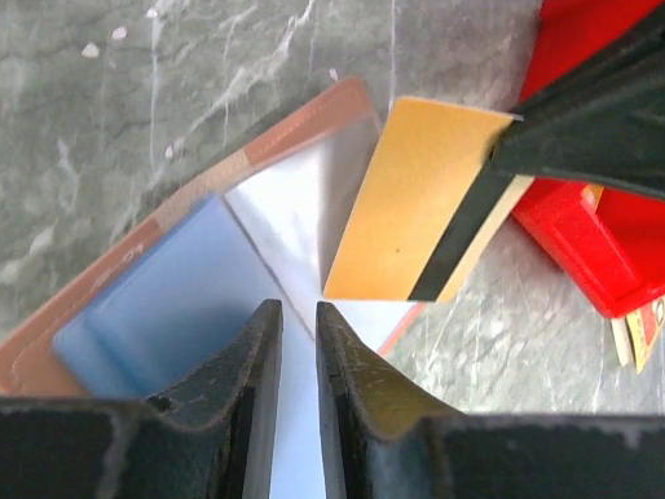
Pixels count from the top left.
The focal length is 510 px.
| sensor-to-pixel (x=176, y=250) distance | 5.7in |
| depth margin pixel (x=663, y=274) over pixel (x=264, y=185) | 4.5in |
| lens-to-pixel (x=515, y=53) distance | 11.6in |
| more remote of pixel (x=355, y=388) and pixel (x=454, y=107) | pixel (x=454, y=107) |
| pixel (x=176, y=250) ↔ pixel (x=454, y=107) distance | 3.4in |
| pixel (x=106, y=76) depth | 5.6in |
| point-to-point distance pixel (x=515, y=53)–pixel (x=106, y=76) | 9.3in |
